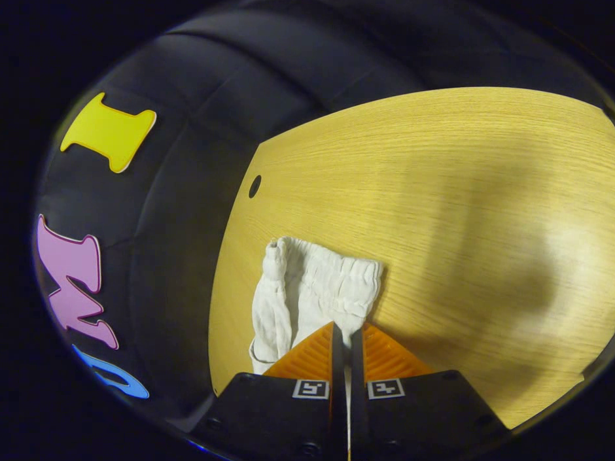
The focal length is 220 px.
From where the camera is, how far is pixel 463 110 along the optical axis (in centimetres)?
10.6

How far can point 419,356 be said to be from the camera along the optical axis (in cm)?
9.7

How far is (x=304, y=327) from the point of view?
0.171m

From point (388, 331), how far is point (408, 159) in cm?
14.9

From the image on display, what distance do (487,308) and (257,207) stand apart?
0.369 metres

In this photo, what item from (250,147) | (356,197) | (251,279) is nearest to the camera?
(356,197)

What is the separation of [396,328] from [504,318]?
72 millimetres

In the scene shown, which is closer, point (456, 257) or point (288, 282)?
point (456, 257)

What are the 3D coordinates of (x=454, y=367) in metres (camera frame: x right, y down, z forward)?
(0.082, 0.094, 0.076)

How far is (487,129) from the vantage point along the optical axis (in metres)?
0.090

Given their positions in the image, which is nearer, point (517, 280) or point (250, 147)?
point (517, 280)

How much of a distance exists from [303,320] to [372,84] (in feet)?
1.913

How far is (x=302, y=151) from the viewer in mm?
298

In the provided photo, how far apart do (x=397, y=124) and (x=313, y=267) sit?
172mm

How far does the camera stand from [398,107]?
0.537ft

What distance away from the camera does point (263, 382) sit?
64 mm

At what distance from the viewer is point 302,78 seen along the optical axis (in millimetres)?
434

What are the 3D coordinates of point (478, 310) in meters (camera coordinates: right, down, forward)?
(0.091, 0.051, 0.079)

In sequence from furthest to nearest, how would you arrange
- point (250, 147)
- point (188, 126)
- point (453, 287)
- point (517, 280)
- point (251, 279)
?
point (250, 147) > point (188, 126) > point (251, 279) > point (453, 287) > point (517, 280)

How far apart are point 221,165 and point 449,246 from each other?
1.788 ft

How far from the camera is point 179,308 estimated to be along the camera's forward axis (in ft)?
1.535

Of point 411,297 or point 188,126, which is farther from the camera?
point 188,126

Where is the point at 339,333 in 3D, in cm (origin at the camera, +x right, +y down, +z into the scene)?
(1.8, 7.5, 12.0)
